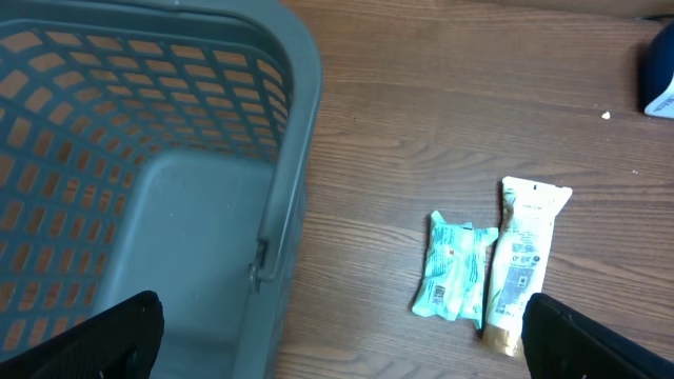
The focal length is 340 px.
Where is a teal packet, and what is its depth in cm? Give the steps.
Location: (450, 295)
Endpoints: (446, 318), (465, 223)
Span in pixels = √((465 - 446)² + (318 - 223)²) = 97 px
True span ≈ 11.4 cm
Depth = focal length · true span / span in pixels = 340 · 11.4 / 97 = 40.0 cm
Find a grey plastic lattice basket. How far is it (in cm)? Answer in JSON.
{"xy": [160, 91], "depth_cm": 32.0}
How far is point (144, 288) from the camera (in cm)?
42.1
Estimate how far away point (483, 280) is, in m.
0.405
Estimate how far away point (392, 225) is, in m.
0.452
